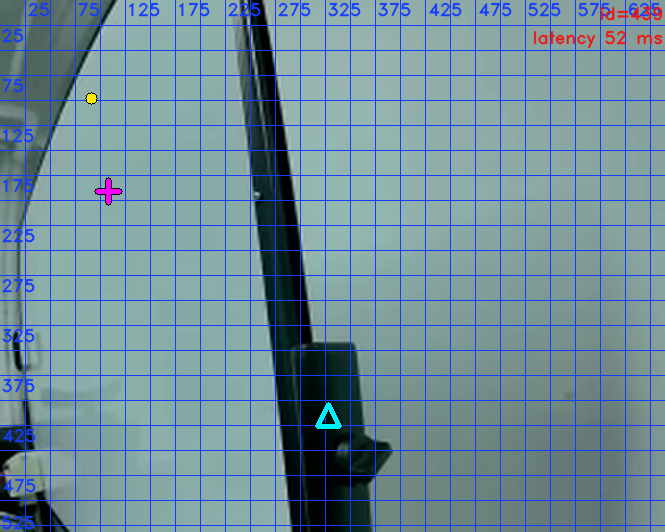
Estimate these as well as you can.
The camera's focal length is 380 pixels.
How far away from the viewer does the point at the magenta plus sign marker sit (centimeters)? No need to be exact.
41
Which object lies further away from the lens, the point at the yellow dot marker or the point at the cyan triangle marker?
point at the yellow dot marker
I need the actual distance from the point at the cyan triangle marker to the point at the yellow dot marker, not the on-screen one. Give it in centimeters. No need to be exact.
60
